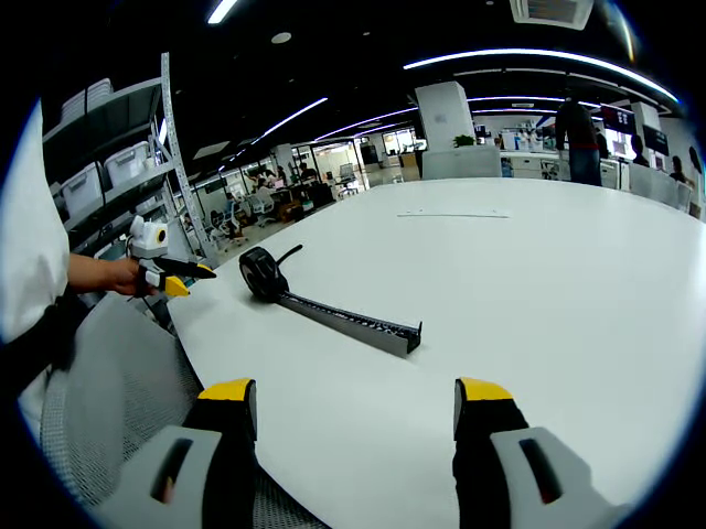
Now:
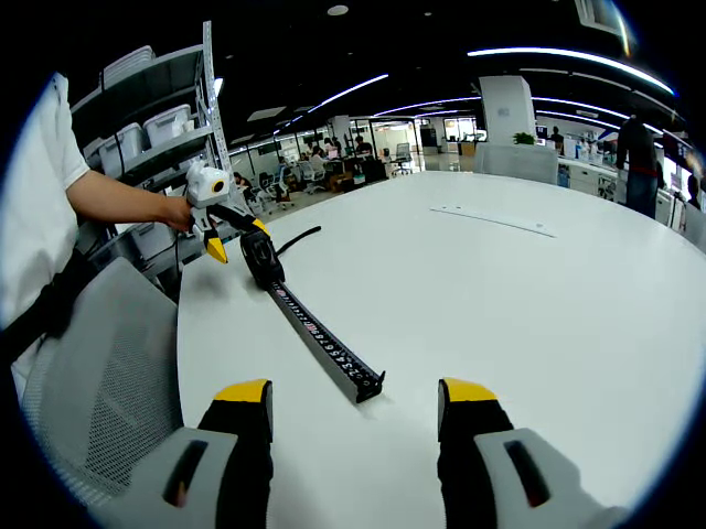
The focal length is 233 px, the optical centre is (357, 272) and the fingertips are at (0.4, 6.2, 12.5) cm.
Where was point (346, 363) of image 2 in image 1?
[385, 329]
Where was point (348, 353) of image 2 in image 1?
[382, 323]
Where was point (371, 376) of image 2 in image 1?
[409, 331]
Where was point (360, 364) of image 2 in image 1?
[396, 326]
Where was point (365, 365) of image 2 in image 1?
[402, 325]
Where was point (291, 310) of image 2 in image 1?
[314, 310]
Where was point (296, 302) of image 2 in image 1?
[313, 304]
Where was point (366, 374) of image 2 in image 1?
[404, 330]
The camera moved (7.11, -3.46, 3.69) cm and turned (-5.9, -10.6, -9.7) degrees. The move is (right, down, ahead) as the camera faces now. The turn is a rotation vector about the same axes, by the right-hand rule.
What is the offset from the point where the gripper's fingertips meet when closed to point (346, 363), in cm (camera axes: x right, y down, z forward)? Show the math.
Match in image 1: (385, 329)
Lens distortion: small
Without the rotation = (385, 329) rotated by (5.9, 10.6, 9.7) degrees = (421, 313)
Shift in x = 421 − 346 = 75 px
Pixels from centre = 421 − 357 = 64 px
Depth = (focal length × move right − pixels from centre × move ahead) ÷ shift = (233 × 7.11 − 64 × 3.69) ÷ 75 = (1656.63 − 236.16) ÷ 75 = 1420.47 ÷ 75 = 18.9 cm
Right of the camera ≈ -0.9 cm
Down from the camera ≈ 7.8 cm
From the fingertips = (right, down, depth) − fingertips = (-0.9, 7.8, 18.9) − (0.4, 6.2, 12.5) = (-1.3, 1.6, 6.4) cm
Between the fingers? no
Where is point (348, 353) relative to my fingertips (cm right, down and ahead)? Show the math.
Match in image 1: (382, 323)
Lens distortion: small
Without the rotation = (382, 323) rotated by (5.9, 10.6, 9.7) degrees = (419, 307)
Shift in x = 419 − 348 = 71 px
Pixels from centre = 419 − 357 = 62 px
Depth = (focal length × move right − pixels from centre × move ahead) ÷ shift = (233 × 7.11 − 62 × 3.69) ÷ 71 = (1656.63 − 228.78) ÷ 71 = 1427.85 ÷ 71 = 20.1 cm
Right of the camera ≈ -0.8 cm
Down from the camera ≈ 7.3 cm
From the fingertips = (right, down, depth) − fingertips = (-0.8, 7.3, 20.1) − (0.4, 6.2, 12.5) = (-1.2, 1.1, 7.6) cm
Between the fingers? no
